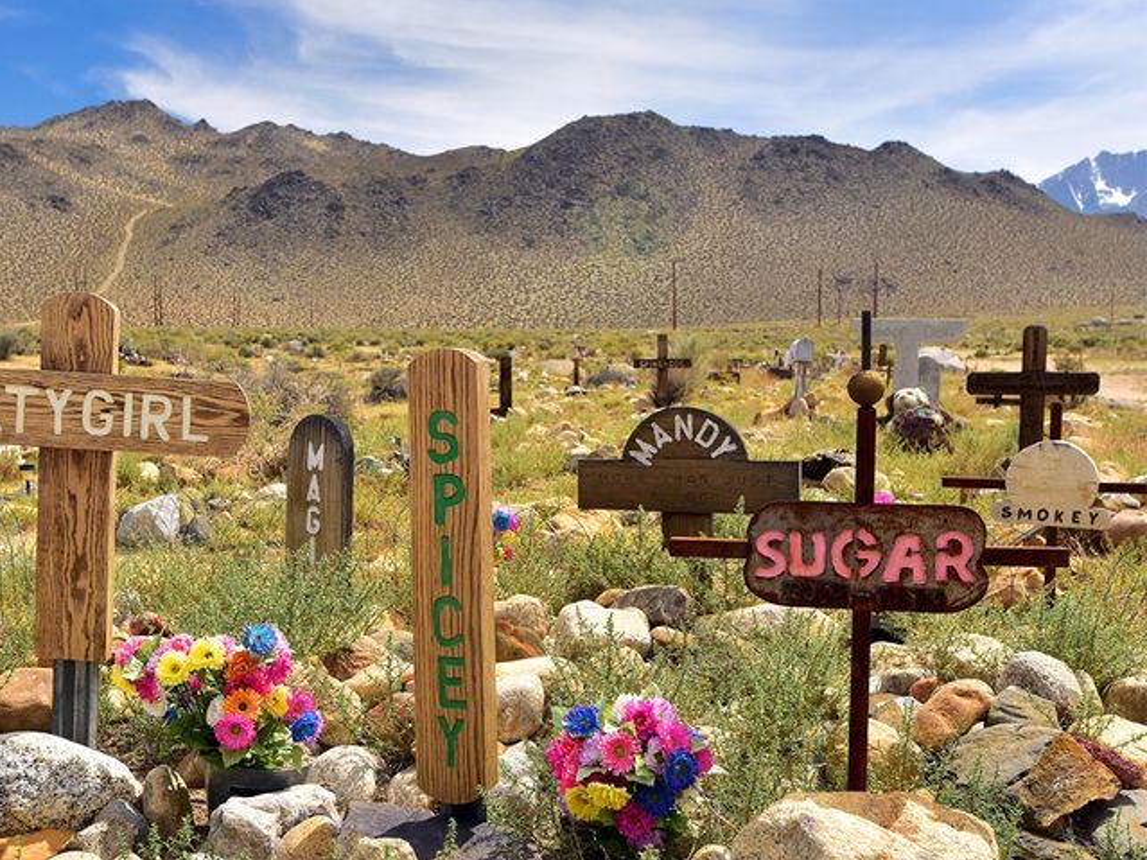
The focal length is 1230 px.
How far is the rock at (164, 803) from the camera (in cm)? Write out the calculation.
Edge pixels: (166, 765), (166, 841)
Real size ~ 27.2 cm
Size in pixels = 841 - 765 = 76 px
Depth = focal length * real size / size in pixels = 1230 * 27.2 / 76 = 440.2 cm
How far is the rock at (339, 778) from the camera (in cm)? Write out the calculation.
Edge pixels: (306, 774), (381, 774)
Real size ~ 28.5 cm
Size in pixels = 381 - 306 = 75 px
Depth = focal length * real size / size in pixels = 1230 * 28.5 / 75 = 467.4 cm
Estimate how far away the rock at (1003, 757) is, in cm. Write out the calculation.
Edge pixels: (946, 768), (1060, 730)
Real size ~ 42.7 cm
Size in pixels = sqrt((1060 - 946)**2 + (768 - 730)**2) = 120 px
Depth = focal length * real size / size in pixels = 1230 * 42.7 / 120 = 437.7 cm
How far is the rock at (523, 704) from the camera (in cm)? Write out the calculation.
Edge pixels: (521, 672), (520, 742)
Real size ~ 28.8 cm
Size in pixels = sqrt((521 - 520)**2 + (742 - 672)**2) = 70 px
Depth = focal length * real size / size in pixels = 1230 * 28.8 / 70 = 506.1 cm
